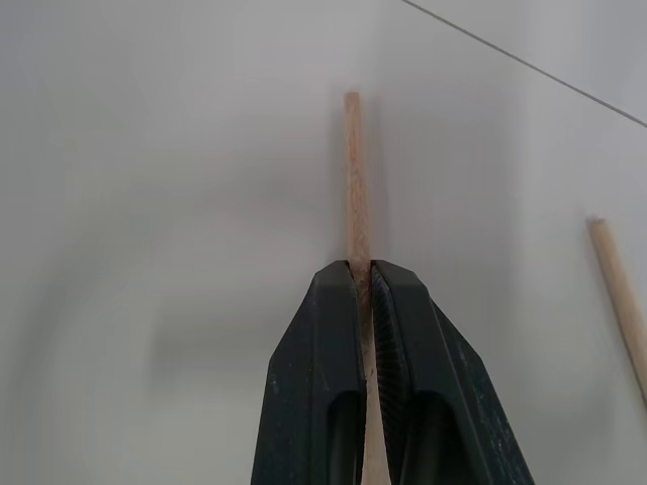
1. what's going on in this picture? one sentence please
a black gripper is holding a thin wooden stick over a plain whitish surface, with another wooden stick off to the right.
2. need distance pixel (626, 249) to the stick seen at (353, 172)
8.4 cm.
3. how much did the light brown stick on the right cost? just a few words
can't tell from a photo
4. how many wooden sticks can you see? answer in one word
two
